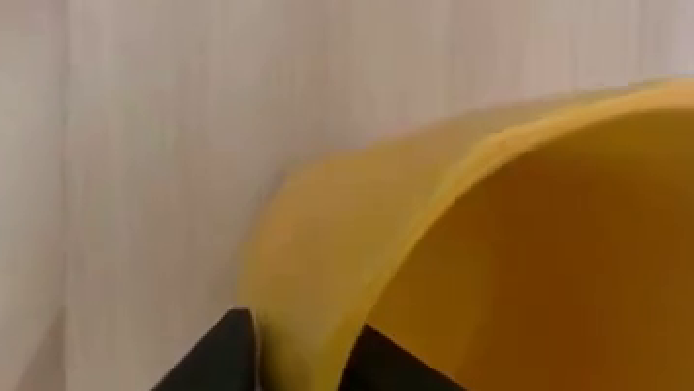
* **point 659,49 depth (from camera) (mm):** 218
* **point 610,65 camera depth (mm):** 211
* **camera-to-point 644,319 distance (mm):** 141
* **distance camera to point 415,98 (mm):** 186
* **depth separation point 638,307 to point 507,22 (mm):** 55
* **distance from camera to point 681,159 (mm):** 118
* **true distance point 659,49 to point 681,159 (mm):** 114
